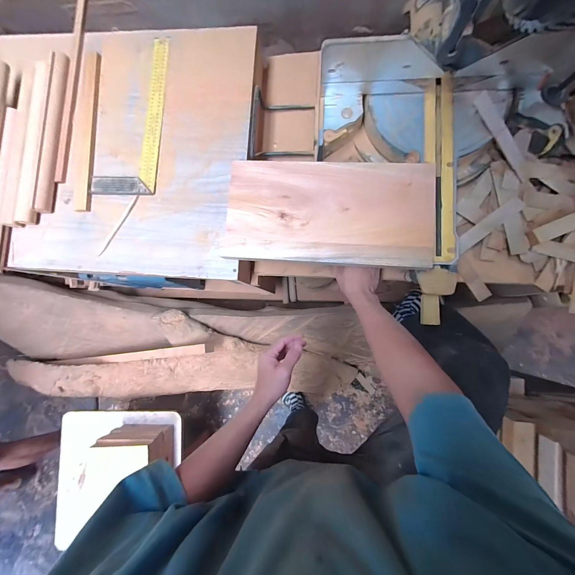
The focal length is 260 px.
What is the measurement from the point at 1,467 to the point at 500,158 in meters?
2.196

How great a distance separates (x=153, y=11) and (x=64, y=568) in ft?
5.305

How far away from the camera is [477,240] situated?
0.615 metres

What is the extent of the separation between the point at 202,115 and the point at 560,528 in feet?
2.733

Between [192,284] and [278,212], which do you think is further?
[192,284]

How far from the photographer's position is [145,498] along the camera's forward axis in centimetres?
32.7

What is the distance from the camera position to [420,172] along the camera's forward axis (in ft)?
1.712

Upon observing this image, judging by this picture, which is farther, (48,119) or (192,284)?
(192,284)

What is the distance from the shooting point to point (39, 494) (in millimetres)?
1600

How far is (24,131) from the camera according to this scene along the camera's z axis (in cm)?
64.5

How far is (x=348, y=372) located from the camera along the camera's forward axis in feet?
4.398

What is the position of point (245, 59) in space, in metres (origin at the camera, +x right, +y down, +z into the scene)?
(-0.102, -0.551, 0.637)

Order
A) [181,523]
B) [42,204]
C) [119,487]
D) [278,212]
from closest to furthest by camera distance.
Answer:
[181,523], [119,487], [278,212], [42,204]

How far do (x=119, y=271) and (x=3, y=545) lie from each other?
2.310m

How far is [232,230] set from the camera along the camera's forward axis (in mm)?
560

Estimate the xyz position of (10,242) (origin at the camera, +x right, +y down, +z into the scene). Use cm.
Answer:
(-67.8, -11.1, 64.6)

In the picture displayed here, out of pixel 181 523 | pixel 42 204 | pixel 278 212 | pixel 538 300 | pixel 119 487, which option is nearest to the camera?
pixel 181 523

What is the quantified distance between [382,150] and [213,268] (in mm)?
475

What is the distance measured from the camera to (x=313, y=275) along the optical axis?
66.4 cm

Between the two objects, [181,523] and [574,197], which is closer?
[181,523]

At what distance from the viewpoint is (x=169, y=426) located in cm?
101.9

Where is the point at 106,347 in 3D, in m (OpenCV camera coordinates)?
(-0.930, 0.305, 1.350)

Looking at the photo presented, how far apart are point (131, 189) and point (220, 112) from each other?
28.1cm
